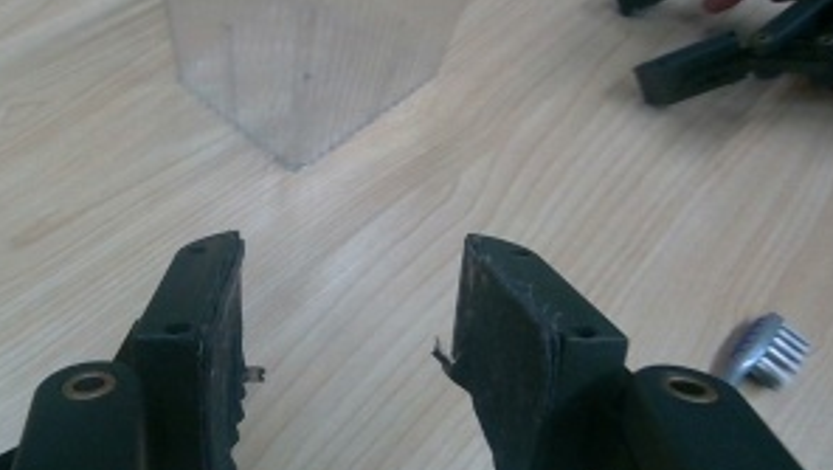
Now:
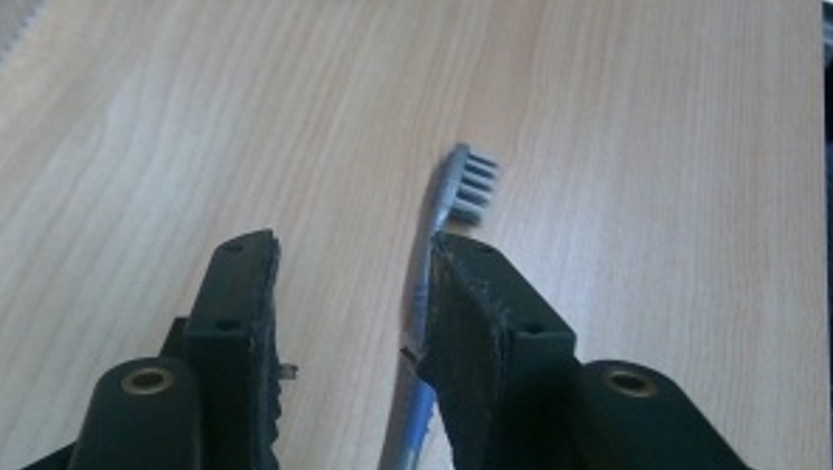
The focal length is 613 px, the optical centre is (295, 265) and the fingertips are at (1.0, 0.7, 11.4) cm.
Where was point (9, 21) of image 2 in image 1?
[402, 84]
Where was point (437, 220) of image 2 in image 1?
[736, 370]
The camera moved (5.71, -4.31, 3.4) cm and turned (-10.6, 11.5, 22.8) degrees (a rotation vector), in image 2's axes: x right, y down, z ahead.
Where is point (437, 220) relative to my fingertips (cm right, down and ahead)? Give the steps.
Same point in image 1: (736, 370)
Lens distortion: small
Without the rotation = (736, 370) rotated by (10.6, -11.5, -22.8) degrees = (561, 115)
Shift in x = 561 - 437 = 124 px
Pixels from centre = 561 - 295 = 266 px
Depth = (focal length * move right - pixels from centre * move ahead) / shift = (613 * 5.71 - 266 * 3.4) / 124 = (3500.23 - 904.4) / 124 = 2595.83 / 124 = 20.9 cm
Right of the camera = (x - centre x) * depth / focal length = (437 - 295) * 20.9 / 613 = 4.8 cm
Down from the camera = (y - centre y) * depth / focal length = (220 - 265) * 20.9 / 613 = -1.5 cm
Offset = (right, down, depth) - fingertips = (4.8, -1.5, 20.9) - (1.0, 0.7, 11.4) = (3.8, -2.2, 9.5) cm
Between the fingers? no
